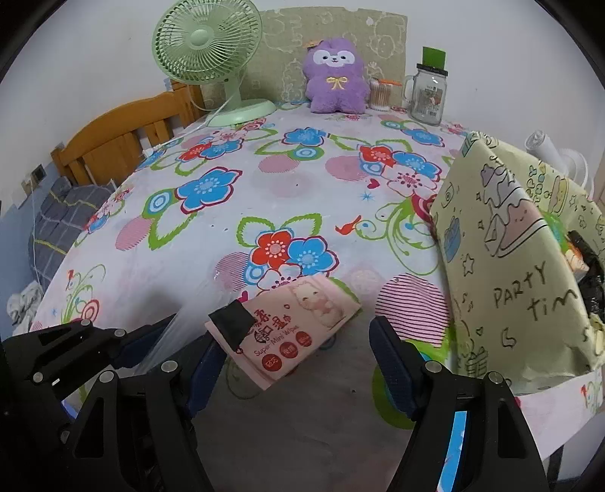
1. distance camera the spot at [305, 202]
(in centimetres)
Around 22.4 cm.
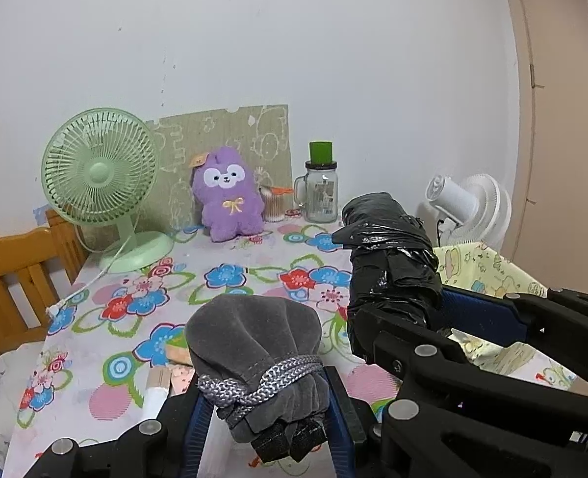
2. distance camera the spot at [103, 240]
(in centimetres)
Around 66.6 cm.
